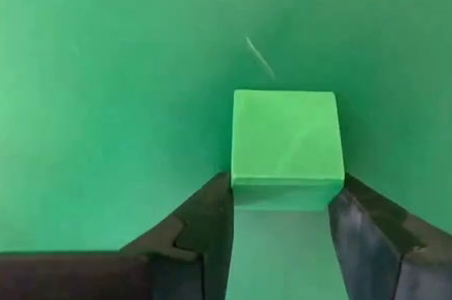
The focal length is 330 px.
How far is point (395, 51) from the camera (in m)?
0.104
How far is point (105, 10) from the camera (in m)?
0.100
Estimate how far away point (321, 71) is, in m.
0.106
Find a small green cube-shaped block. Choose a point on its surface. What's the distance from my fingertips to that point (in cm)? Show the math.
Where the fingertips would meet: pixel (283, 189), depth ≈ 11.0 cm
Small green cube-shaped block: pixel (287, 161), depth ≈ 8.9 cm
Ahead = object depth - fingertip depth = 8.9 - 11.0 = -2.1 cm
Right of the fingertips ≈ -0.1 cm
Down from the fingertips ≈ -1.1 cm
Total distance = √(ahead² + right² + down²) = √((-2.1)² + (-0.1)² + (-1.1)²) = 2.4 cm
